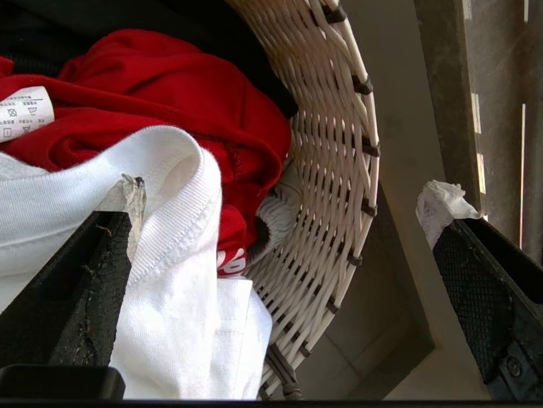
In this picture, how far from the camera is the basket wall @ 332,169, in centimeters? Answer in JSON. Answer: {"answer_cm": 25.1}
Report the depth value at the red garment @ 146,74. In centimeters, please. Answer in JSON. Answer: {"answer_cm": 16.1}
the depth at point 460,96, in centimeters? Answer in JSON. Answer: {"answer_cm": 35.1}
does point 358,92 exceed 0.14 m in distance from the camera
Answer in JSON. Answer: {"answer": true}
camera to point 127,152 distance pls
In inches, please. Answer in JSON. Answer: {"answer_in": 4.7}
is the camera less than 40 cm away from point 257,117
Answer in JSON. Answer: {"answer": true}
